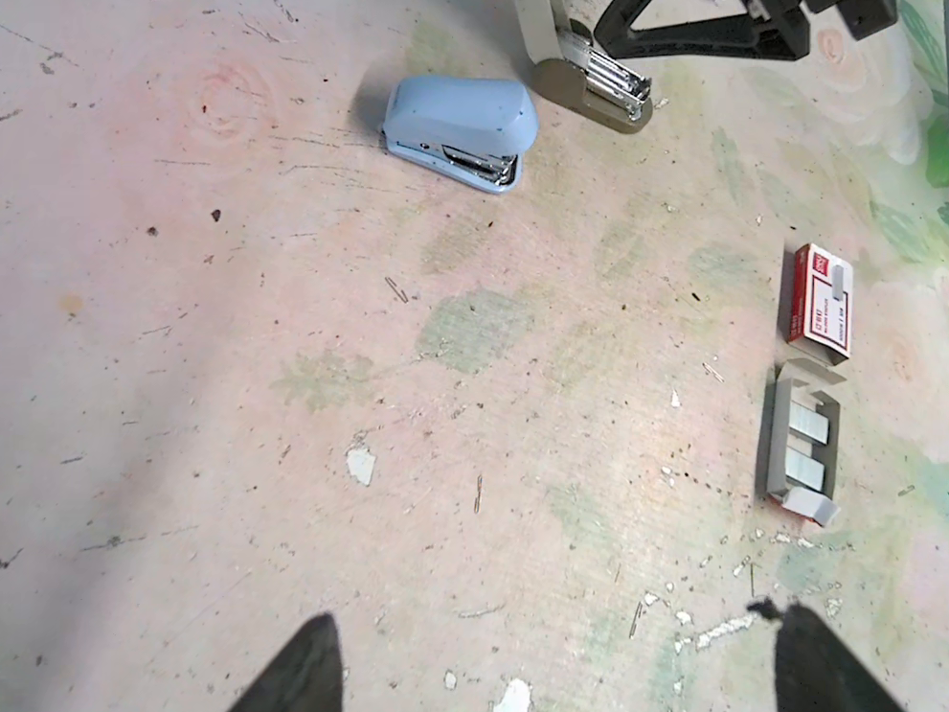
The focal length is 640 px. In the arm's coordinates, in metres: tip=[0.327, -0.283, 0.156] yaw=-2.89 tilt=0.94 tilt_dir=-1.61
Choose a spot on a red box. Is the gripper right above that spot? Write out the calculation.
Red box: at (823, 302)
Where the gripper would land: (387, 603)
Error right in the image ≈ 0.202 m
Error up in the image ≈ 0.124 m
Image right, in the arm's axes = (cos(yaw), sin(yaw)) = (cos(-2.89), sin(-2.89)) = (-0.969, -0.249)
Image up, in the arm's axes = (-sin(yaw), cos(yaw)) = (0.249, -0.969)
Move = error right * image right + error up * image up = 0.202 * (-0.969, -0.249) + 0.124 * (0.249, -0.969) = (-0.165, -0.170) m
Target = tip + move = (0.327, -0.283) + (-0.165, -0.170) = (0.162, -0.453) m
Distance to move = sqrt((-0.165)^2 + (-0.170)^2) = 0.237 m
Lined up (within 0.02 m)? 0.237 >= 0.02, so no
